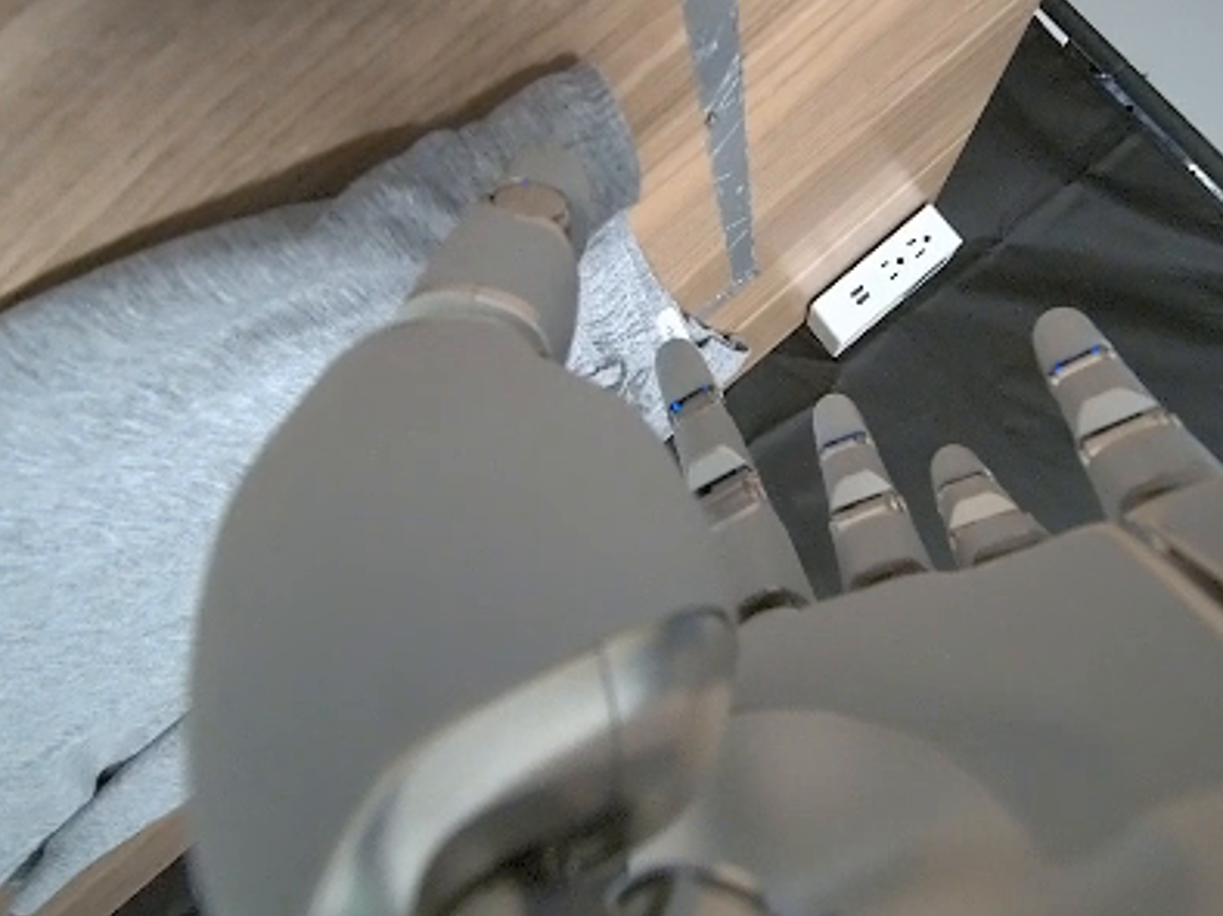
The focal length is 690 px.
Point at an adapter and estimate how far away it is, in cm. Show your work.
Position in the image: (892, 284)
Endpoints: (817, 337), (948, 222)
Apparent span = sqrt((948 - 817)**2 + (337 - 222)**2) = 174 px
Real span ~ 15.1 cm
Depth = focal length * real span / apparent span = 690 * 15.1 / 174 = 59.9 cm
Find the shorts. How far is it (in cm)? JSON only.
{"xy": [7, 557], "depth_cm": 16.7}
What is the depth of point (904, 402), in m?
0.678
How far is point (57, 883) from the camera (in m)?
0.400
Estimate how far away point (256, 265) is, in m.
0.144
